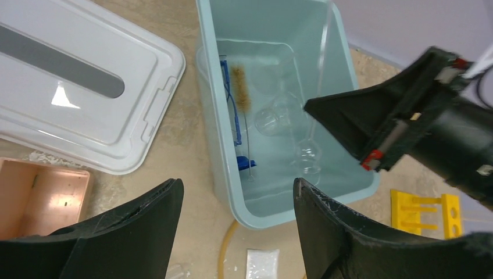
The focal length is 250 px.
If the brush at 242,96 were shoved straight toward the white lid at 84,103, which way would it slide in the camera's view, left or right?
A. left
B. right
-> A
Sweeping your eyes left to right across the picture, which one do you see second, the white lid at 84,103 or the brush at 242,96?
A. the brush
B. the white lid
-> A
